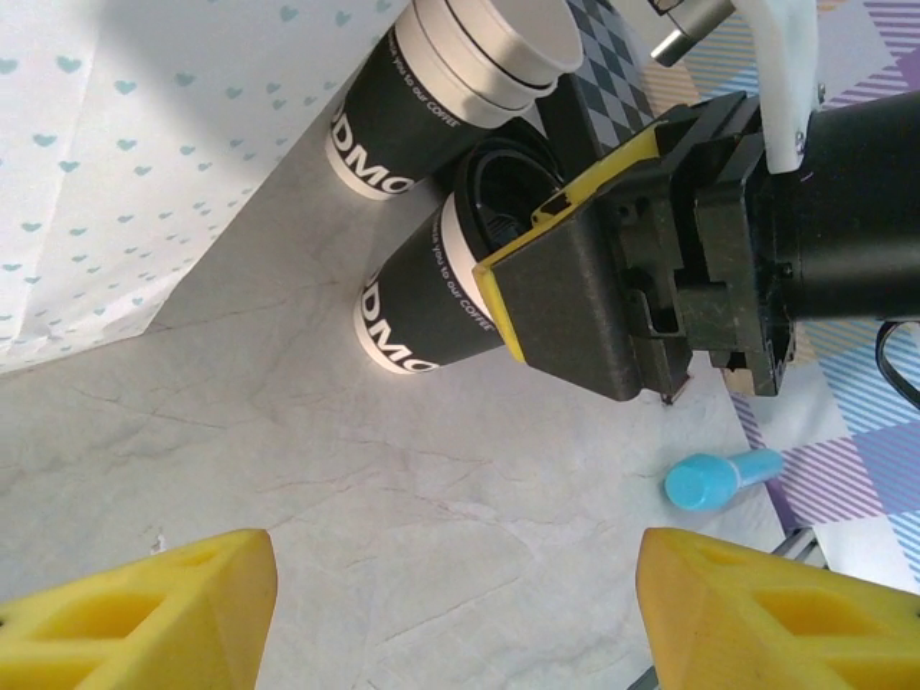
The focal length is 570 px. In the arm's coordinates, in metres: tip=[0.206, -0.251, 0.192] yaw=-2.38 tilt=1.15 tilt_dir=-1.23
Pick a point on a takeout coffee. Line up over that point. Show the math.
Takeout coffee: pixel (427, 305)
Where the gripper would land: (140, 624)
Offset right in the image ≈ 0.072 m
Offset up in the image ≈ 0.135 m
Image right, in the arm's axes = (cos(yaw), sin(yaw)) = (cos(-2.38), sin(-2.38)) = (-0.724, -0.690)
Image up, in the arm's axes = (-sin(yaw), cos(yaw)) = (0.690, -0.724)
Move = offset right · image right + offset up · image up = 0.072 · (-0.724, -0.690) + 0.135 · (0.690, -0.724) = (0.041, -0.147) m
New position = tip + move = (0.206, -0.251) + (0.041, -0.147) = (0.247, -0.398) m
Distance to move = √(0.041² + (-0.147)²) = 0.153 m
Lined up before the move (within 0.02 m)? 0.153 ≥ 0.02, so no
